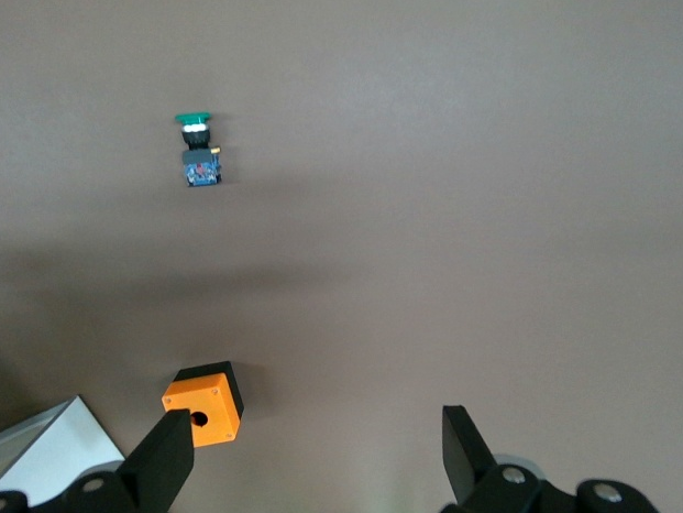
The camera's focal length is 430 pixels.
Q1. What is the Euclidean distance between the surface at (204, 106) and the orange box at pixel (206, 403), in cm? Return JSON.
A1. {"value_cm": 34.9}

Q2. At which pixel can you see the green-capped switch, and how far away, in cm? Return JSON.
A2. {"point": [197, 151], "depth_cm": 46.9}

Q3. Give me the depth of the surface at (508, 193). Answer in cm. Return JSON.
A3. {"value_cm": 51.9}

